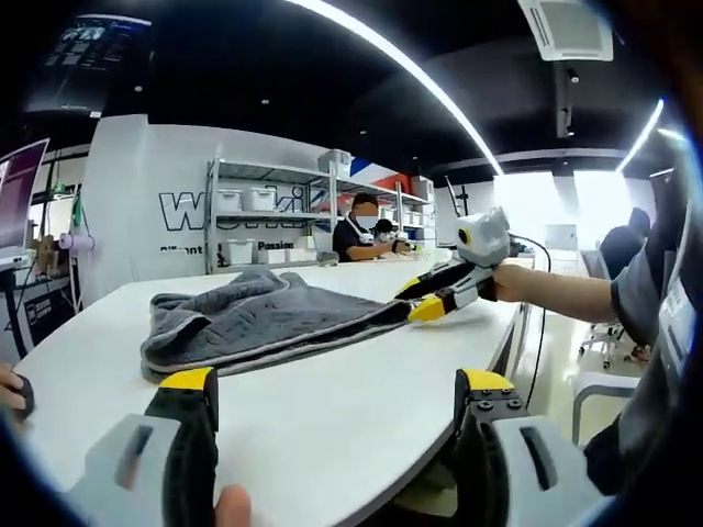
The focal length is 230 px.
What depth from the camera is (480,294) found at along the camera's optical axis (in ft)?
1.025

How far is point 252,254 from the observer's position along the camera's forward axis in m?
2.830

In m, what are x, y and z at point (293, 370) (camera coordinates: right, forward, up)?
(-0.049, 0.204, -0.100)

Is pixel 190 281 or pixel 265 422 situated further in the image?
pixel 190 281

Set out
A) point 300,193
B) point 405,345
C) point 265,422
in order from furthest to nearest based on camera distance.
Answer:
point 300,193, point 405,345, point 265,422

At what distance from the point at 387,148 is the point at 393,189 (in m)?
1.248

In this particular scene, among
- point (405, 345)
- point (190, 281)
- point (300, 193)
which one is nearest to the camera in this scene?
point (405, 345)

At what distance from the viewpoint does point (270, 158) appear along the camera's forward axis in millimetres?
3224

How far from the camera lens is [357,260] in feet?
5.688

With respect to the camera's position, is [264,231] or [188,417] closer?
[188,417]

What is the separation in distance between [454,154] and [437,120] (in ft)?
5.273

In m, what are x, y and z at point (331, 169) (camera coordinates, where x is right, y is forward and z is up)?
(-0.195, 3.266, 1.450)

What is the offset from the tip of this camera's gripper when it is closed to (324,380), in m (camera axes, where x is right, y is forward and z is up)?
(-0.015, 0.063, -0.050)

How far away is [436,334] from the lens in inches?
10.85

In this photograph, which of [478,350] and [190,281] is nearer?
[478,350]

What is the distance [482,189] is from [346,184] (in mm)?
4136

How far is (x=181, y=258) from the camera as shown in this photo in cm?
237.9

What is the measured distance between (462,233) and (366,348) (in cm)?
20.8

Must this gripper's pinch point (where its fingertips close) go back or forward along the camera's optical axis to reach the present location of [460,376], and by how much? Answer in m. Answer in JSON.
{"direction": "back", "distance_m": 0.026}

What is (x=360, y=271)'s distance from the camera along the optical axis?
1034 mm

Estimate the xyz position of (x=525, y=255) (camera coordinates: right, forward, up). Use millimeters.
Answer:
(2592, 2563, 159)

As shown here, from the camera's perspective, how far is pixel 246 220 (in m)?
3.002

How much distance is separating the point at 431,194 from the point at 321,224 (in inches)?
127.30

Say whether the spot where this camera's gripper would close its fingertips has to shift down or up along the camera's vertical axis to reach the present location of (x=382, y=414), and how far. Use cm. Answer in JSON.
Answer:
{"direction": "down", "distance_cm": 5.3}

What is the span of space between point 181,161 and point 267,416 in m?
3.312

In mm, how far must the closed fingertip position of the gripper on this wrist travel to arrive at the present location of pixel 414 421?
73

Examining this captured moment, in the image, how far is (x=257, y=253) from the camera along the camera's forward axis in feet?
10.159
